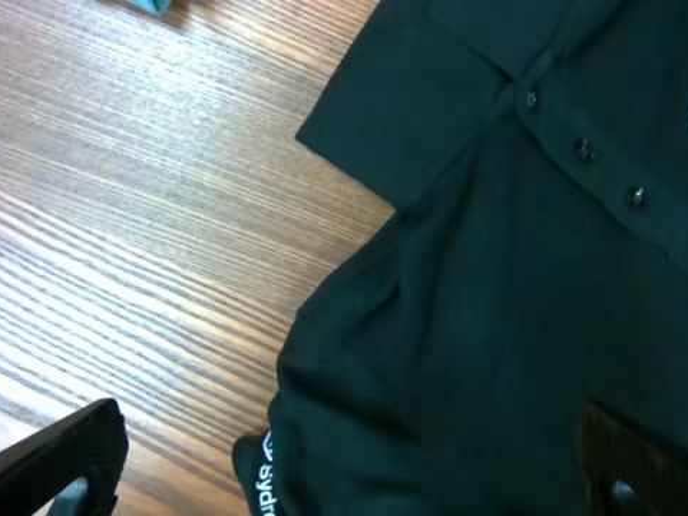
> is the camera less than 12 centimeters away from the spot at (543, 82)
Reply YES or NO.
NO
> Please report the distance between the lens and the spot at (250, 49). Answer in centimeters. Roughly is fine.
Depth: 23 centimeters.
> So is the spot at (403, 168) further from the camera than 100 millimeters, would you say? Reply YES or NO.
YES
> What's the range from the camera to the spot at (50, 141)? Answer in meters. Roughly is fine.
It's roughly 0.25 meters from the lens.
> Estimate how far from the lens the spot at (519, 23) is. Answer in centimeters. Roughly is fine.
It's about 22 centimeters away.
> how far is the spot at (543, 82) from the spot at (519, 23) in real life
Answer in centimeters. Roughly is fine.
About 3 centimeters, straight-line.
